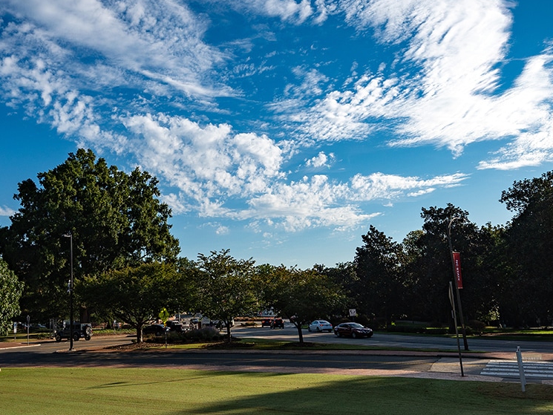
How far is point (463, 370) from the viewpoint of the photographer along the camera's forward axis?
67.5 feet

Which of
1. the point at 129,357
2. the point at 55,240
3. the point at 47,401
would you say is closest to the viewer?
the point at 47,401

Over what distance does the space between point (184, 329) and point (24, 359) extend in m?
25.6

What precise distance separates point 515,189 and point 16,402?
49.9m

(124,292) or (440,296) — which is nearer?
(124,292)

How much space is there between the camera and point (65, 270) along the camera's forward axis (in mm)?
48624

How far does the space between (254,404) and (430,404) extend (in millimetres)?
4512

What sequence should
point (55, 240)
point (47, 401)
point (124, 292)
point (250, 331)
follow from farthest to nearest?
point (250, 331) > point (55, 240) > point (124, 292) > point (47, 401)

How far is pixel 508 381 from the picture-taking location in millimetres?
17031

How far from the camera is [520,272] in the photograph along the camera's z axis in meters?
49.2

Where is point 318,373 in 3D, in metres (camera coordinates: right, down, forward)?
(1.55, 6.68, 20.07)

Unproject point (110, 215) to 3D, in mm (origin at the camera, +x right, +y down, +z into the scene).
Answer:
(-18085, 914, 51090)

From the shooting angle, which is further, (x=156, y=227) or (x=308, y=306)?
(x=156, y=227)

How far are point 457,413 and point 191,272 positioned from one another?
27.3m

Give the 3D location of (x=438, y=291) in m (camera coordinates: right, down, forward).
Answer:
(17.36, 9.31, 57.09)

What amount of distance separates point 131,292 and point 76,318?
3525 centimetres

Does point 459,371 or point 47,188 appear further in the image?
point 47,188

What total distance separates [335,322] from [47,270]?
37550 mm

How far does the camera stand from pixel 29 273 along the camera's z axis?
47993mm

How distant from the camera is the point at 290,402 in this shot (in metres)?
13.4

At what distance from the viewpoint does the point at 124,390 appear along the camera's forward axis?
607 inches

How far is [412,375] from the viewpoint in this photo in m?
18.9

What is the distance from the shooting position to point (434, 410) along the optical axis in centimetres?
1247
